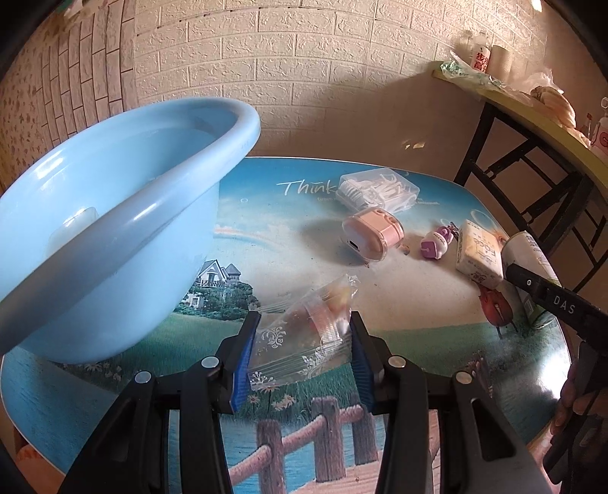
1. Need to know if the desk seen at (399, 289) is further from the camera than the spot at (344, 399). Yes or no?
Yes.
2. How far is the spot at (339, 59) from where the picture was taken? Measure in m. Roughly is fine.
0.45
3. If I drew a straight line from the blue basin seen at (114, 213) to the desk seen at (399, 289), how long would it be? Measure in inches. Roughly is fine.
7
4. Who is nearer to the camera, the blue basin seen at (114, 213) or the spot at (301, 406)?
blue basin seen at (114, 213)
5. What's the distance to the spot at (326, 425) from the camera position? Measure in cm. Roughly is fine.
9
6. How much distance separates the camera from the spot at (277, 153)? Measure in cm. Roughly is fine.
68
